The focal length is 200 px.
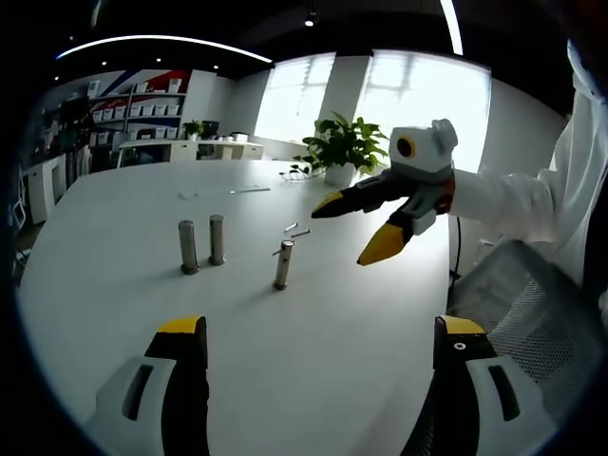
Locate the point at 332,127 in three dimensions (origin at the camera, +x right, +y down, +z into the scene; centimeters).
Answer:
(7.6, -48.3, 83.9)

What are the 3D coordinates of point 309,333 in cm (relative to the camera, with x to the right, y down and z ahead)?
(-0.7, 10.4, 18.9)

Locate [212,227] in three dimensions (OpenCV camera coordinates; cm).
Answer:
(-12.9, -0.6, 22.6)

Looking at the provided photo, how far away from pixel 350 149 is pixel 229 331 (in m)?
0.867

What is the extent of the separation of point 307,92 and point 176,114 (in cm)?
331.0

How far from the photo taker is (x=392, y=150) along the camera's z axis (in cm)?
22.5

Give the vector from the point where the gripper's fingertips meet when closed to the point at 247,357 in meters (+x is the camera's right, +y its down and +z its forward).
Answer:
(-0.064, 0.052, 0.030)

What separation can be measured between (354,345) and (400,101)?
2883 mm

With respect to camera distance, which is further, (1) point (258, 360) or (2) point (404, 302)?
(2) point (404, 302)

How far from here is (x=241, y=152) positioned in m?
3.021

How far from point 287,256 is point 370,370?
151 mm

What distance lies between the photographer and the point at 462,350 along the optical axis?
0.201 ft

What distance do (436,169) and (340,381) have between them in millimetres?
234

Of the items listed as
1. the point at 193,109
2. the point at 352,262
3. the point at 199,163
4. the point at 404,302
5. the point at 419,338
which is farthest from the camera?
the point at 193,109

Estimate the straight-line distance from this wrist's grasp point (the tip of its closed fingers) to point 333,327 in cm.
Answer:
10.0

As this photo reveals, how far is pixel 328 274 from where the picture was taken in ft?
0.962

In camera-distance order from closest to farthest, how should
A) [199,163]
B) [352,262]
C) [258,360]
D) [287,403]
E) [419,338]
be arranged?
1. [287,403]
2. [258,360]
3. [419,338]
4. [352,262]
5. [199,163]

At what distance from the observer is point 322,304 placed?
9.21 inches

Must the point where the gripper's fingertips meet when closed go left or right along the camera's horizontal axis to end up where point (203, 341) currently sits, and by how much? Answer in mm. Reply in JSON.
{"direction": "left", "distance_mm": 63}

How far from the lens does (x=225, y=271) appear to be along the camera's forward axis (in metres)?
0.241

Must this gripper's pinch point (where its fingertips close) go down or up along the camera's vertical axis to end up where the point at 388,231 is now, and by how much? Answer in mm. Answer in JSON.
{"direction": "up", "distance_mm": 60}

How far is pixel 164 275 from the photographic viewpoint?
197 mm

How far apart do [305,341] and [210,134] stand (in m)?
3.963

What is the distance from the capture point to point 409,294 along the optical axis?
0.286 meters

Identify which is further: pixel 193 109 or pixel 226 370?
pixel 193 109

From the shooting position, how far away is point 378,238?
0.585ft
